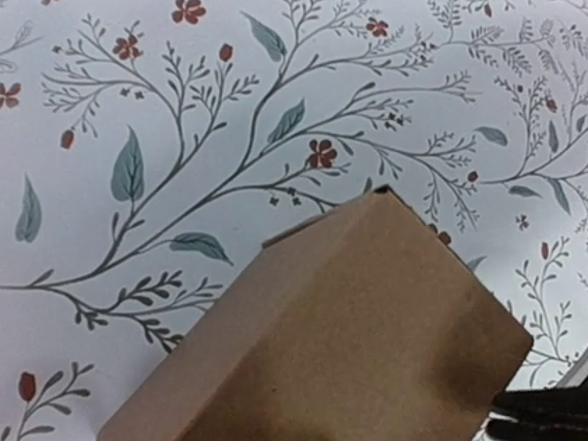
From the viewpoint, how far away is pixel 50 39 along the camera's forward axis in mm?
187

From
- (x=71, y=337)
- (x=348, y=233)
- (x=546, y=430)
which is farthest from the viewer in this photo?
(x=71, y=337)

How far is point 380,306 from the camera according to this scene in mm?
103

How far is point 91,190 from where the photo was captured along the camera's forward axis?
0.603ft

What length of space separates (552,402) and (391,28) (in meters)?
0.229

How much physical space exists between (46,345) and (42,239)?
4.2cm

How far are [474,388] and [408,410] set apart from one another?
1.9 cm

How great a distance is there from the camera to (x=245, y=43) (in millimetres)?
220

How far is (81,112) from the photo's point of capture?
0.616ft

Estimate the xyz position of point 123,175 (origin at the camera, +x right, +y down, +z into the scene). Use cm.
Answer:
(-7.1, -1.9, 19.0)

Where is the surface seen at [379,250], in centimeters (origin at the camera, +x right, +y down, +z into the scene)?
(1.9, 0.7, 10.7)

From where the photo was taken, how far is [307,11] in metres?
0.236

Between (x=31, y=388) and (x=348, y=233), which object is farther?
(x=31, y=388)

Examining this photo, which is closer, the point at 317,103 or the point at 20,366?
the point at 20,366

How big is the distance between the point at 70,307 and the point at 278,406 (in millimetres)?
117

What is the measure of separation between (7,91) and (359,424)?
0.189 meters

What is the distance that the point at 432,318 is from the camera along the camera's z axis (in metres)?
0.107

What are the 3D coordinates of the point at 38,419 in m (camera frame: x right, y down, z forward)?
(-0.103, 0.076, 0.159)

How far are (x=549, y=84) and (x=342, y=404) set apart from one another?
11.85 inches

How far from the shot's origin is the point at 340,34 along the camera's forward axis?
0.789ft

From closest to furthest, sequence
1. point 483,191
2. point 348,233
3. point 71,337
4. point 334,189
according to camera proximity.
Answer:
point 348,233 → point 71,337 → point 334,189 → point 483,191

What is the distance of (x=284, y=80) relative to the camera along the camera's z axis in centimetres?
22.3

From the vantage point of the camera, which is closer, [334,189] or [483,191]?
[334,189]
